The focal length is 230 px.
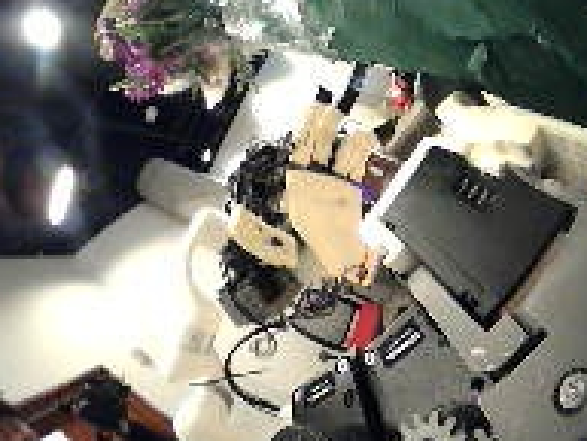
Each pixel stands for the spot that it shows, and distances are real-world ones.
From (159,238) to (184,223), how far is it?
14.44 inches

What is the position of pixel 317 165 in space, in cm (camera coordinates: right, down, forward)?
(2.4, -5.2, 21.8)

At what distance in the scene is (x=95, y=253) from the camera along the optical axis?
2.055 metres

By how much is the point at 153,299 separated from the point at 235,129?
9.548 ft

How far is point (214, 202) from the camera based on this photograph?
2.380 metres

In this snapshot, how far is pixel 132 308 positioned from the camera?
69.22 inches

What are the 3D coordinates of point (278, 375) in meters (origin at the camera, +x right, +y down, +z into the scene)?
(-0.123, 1.435, 1.897)

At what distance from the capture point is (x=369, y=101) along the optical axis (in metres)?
3.788

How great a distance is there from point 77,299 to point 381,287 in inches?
126.05

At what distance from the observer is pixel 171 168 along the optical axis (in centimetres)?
248.6

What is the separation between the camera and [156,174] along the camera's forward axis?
2458mm

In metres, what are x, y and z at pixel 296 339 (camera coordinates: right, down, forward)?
(0.041, 1.208, 2.209)

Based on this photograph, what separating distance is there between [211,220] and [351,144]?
0.280 meters

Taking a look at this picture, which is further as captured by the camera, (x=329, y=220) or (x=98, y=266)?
(x=98, y=266)

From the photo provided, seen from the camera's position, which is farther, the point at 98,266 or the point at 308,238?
the point at 98,266

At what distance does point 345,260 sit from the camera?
211 mm

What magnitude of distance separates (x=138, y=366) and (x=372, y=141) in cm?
210.1

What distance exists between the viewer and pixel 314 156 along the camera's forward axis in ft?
0.696

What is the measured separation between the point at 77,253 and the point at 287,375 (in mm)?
2621

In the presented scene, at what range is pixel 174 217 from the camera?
273.4cm
